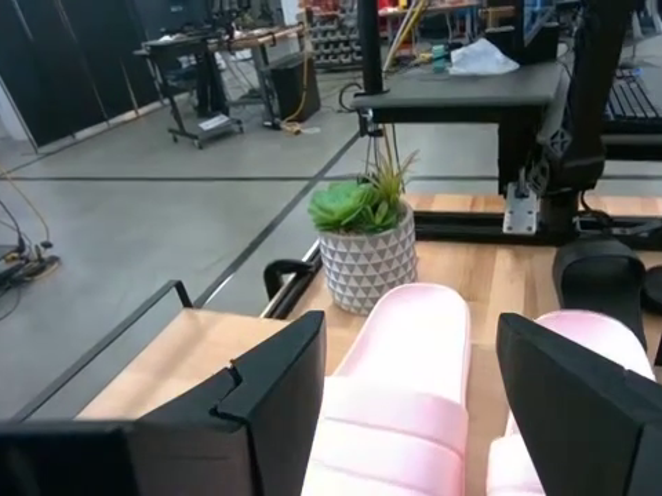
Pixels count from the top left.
In 3D, how far are the fingertips from the pink slide at 388,452? roughly 14.8 centimeters
